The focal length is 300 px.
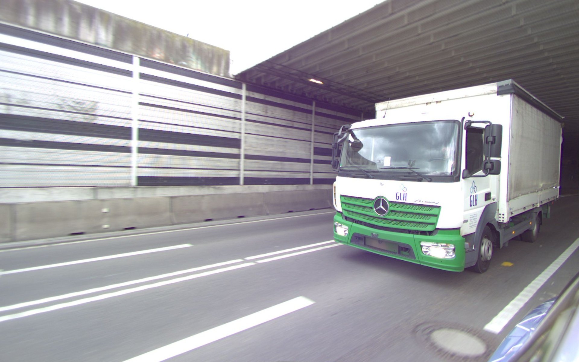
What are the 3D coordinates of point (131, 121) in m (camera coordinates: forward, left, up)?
(9.49, 4.90, 1.72)

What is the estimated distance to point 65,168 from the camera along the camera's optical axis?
27.8 feet

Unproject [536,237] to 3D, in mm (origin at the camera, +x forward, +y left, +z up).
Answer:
(7054, -5906, -1357)

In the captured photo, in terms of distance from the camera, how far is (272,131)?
13.1 meters

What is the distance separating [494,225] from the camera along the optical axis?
522cm

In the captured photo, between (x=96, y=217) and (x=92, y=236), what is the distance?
0.70 m

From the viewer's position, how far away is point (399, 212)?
472 centimetres

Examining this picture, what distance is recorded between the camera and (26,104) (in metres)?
7.88

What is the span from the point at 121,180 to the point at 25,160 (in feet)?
7.61

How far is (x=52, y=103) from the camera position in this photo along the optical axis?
8206 millimetres

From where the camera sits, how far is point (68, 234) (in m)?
7.27

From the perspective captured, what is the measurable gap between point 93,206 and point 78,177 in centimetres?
156

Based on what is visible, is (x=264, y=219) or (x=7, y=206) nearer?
(x=7, y=206)

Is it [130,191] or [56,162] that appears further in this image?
[130,191]

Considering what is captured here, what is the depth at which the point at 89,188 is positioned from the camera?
348 inches

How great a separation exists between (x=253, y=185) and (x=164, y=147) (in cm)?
384

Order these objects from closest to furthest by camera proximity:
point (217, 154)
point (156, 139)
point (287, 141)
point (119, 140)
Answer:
point (119, 140) < point (156, 139) < point (217, 154) < point (287, 141)

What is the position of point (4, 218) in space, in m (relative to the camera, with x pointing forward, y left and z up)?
(6.67, 6.28, -0.87)

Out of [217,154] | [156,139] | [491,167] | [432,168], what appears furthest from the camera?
[217,154]

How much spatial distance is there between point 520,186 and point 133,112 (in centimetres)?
1016

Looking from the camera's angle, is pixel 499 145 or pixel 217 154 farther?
pixel 217 154

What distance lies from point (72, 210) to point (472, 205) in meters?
8.59

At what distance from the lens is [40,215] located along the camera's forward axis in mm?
7075
